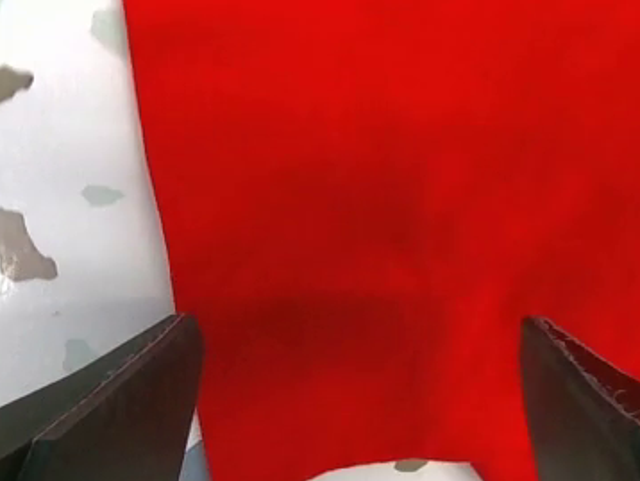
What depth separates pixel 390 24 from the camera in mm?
164

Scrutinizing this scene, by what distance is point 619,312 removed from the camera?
0.554 ft

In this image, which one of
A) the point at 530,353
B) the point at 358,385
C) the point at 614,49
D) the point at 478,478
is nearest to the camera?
the point at 530,353

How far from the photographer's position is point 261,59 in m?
0.164

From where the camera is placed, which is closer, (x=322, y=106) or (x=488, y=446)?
(x=322, y=106)

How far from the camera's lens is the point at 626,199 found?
0.527ft

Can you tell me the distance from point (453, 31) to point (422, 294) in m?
0.067

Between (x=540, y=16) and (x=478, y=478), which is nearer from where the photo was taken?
(x=540, y=16)

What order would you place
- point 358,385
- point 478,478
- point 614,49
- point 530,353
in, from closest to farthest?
point 530,353
point 614,49
point 358,385
point 478,478

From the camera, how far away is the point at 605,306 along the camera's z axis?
0.559ft

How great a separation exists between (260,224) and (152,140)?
0.032 metres

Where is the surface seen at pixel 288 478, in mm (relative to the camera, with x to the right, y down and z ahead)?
(-8, 64, 193)

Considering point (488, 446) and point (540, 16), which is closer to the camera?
point (540, 16)

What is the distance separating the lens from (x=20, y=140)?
0.526 ft

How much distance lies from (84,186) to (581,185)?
0.118 meters

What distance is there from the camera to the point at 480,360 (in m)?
0.187

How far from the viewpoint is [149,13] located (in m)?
0.159

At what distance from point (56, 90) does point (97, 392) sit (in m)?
0.082

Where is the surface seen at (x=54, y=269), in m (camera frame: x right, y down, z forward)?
(-0.061, 0.006, 0.168)

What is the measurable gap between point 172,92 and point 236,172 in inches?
0.93

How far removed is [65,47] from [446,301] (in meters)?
0.110

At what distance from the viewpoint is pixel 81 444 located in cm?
9.6

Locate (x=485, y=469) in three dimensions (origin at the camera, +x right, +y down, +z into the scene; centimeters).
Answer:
(4.8, 6.6, 19.8)
